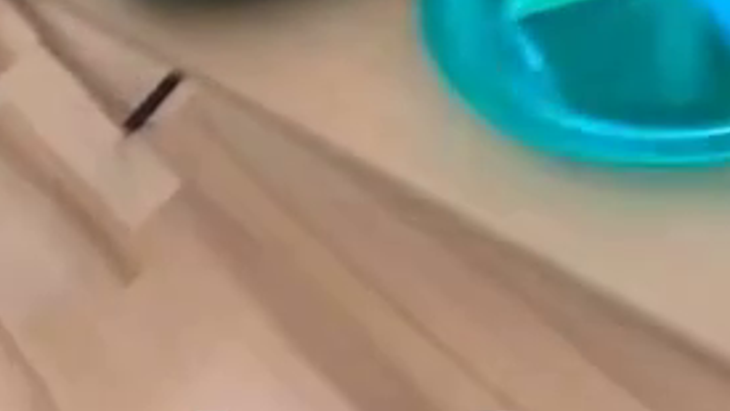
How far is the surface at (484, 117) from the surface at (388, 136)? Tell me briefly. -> 3.1 cm
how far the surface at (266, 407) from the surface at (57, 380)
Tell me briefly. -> Estimated: 12.8 cm.
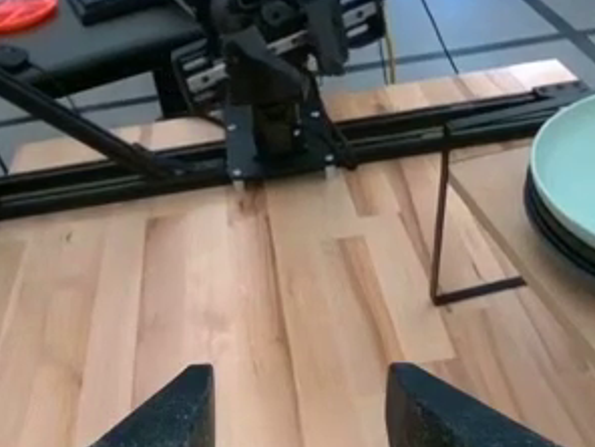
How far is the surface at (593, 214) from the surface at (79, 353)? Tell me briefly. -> 43.0 cm
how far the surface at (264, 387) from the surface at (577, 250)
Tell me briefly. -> Estimated: 27.1 cm.
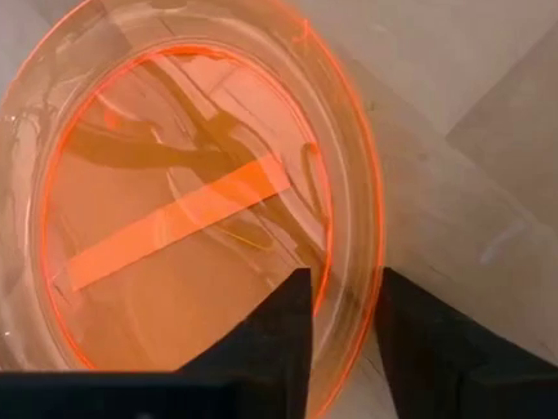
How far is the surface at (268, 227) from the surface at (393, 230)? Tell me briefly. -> 3.4 cm
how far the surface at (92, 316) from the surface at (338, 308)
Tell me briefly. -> Estimated: 8.9 cm.
